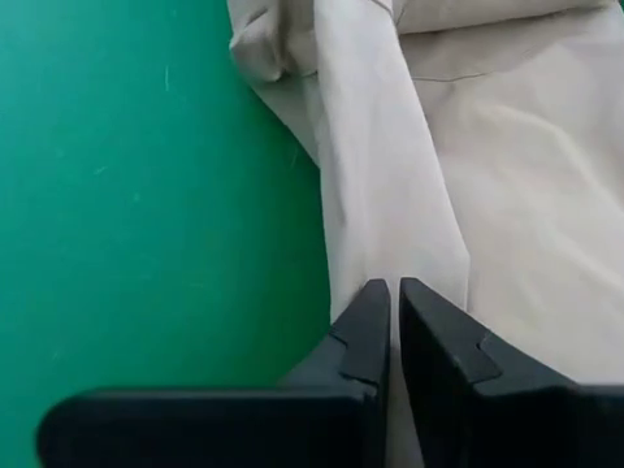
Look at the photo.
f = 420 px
### Tell me how far it is between the point at (66, 388) and the point at (219, 363). I need it in inches.
2.0

### Check if the point at (207, 177) is closer to camera than the point at (66, 388).
No.

### Depth comparison between the point at (129, 308) and the point at (195, 92): which is farther?
point at (195, 92)

